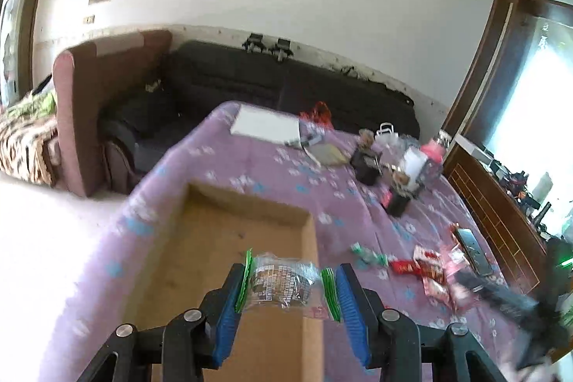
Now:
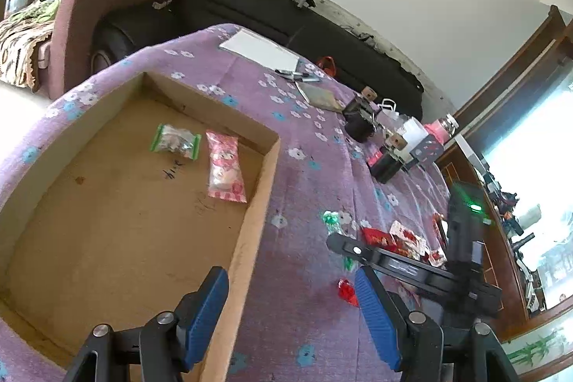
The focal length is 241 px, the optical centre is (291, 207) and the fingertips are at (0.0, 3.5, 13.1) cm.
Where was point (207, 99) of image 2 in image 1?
[243, 194]
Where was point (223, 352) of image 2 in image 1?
[314, 374]
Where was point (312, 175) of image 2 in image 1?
[341, 233]
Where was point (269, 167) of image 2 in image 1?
[309, 240]
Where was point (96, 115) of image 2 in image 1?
[163, 229]
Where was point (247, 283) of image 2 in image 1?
[320, 327]
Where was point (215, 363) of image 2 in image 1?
out of view
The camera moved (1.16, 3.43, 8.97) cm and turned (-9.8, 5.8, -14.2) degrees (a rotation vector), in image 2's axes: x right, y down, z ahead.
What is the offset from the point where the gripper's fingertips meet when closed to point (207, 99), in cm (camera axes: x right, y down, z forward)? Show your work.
Same point in image 1: (243, 194)
Lens distortion: too large to triangulate
Depth ≈ 25.9 cm
Right of the camera ≈ -10.2 cm
Down from the camera ≈ -13.1 cm
From the fingertips = (right, down, depth) − fingertips = (-10.2, -13.1, 25.9) − (0.0, 3.5, 13.1) = (-10.2, -16.6, 12.8) cm
Would the fingertips close on that exact spot? no
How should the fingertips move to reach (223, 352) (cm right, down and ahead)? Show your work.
Same point in image 1: (314, 374)
Lens distortion: too large to triangulate
Depth ≈ 13.8 cm
Right of the camera ≈ -4.7 cm
Down from the camera ≈ 9.9 cm
From the fingertips = (right, down, depth) − fingertips = (-4.7, 9.9, 13.8) − (0.0, 3.5, 13.1) = (-4.7, 6.4, 0.7) cm
Would the fingertips close on that exact spot? no
